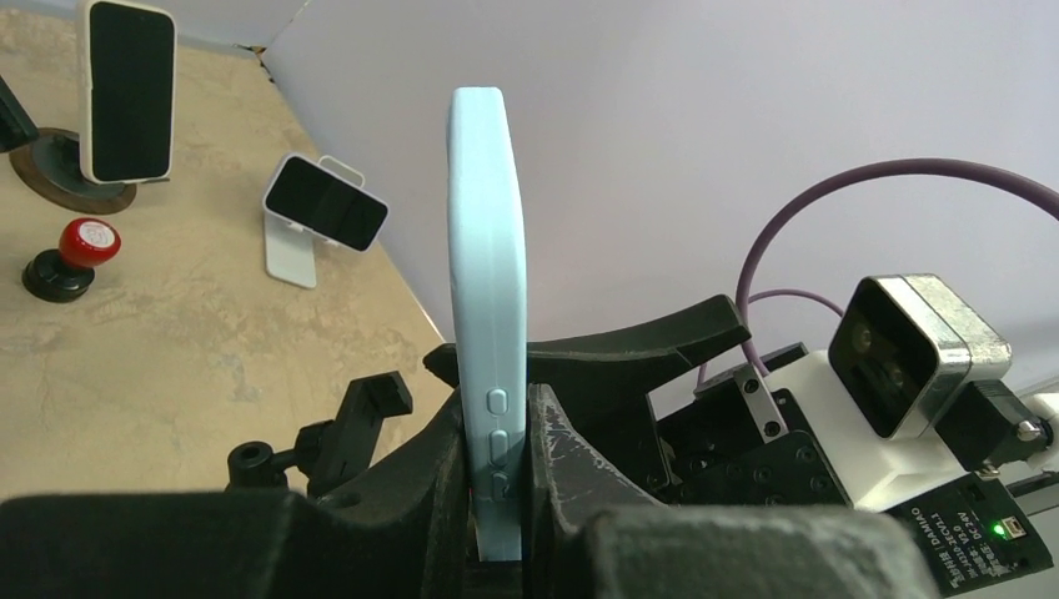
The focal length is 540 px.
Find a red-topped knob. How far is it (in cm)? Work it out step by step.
Position in the image: (90, 242)
Edge pixels: (89, 219), (89, 267)
Size in the image = 267 − 219 = 48 px
Real size ≈ 3.8 cm
Distance = focal length × real size / size in the image = 540 × 3.8 / 48 = 42.8 cm
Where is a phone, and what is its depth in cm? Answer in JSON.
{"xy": [126, 31], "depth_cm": 42.8}
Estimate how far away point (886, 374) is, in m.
0.167
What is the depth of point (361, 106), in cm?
86.3
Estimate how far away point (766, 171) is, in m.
0.706
